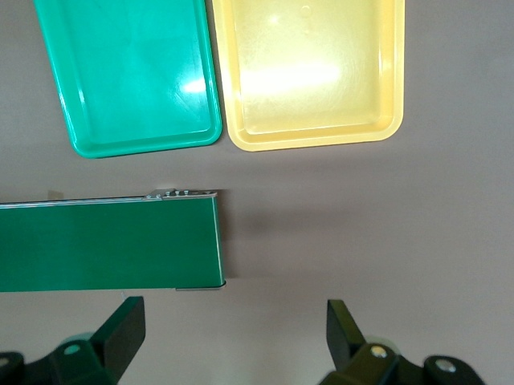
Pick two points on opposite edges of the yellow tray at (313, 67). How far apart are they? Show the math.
True size ≈ 26.5 cm
Edge pixels: (222, 75), (402, 75)
Size in pixels = 402 - 222 = 180 px
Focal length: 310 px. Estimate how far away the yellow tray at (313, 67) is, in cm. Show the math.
Depth = focal length × true size / size in pixels = 310 × 26.5 / 180 = 45.6 cm
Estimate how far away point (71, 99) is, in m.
0.497
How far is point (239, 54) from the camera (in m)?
0.478
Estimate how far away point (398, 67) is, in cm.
44.6
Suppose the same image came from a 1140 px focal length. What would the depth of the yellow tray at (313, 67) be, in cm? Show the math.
Depth = focal length × true size / size in pixels = 1140 × 26.5 / 180 = 167.8 cm
